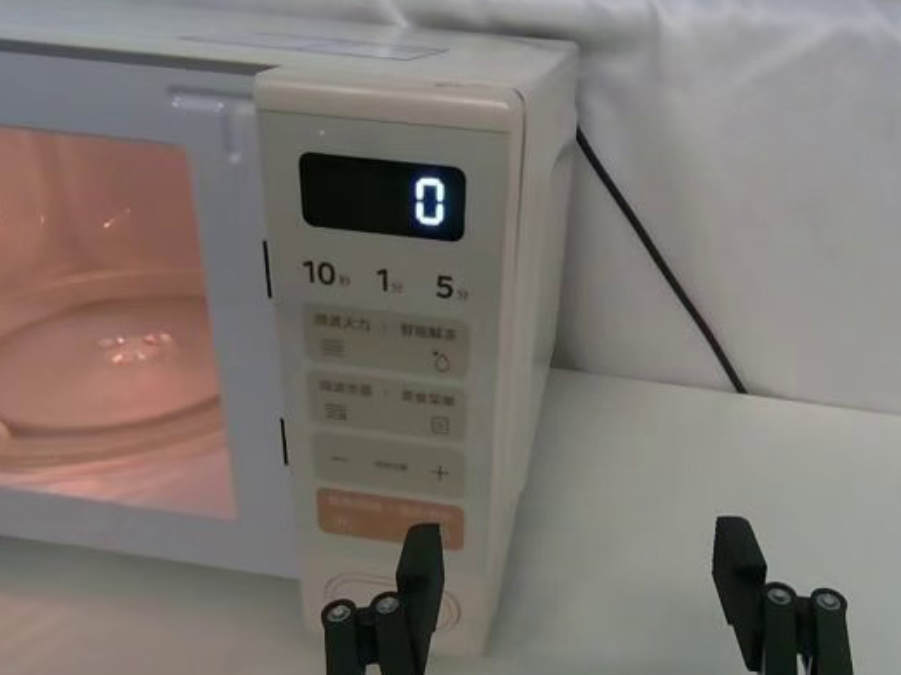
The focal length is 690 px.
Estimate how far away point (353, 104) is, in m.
0.21
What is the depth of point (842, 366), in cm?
54.3
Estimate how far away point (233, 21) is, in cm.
39.0
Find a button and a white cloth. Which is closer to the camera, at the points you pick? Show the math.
Button: at (348, 458), depth ≈ 26.3 cm
White cloth: at (865, 179), depth ≈ 47.4 cm
Compare the depths: 26.3 < 47.4
Answer: button
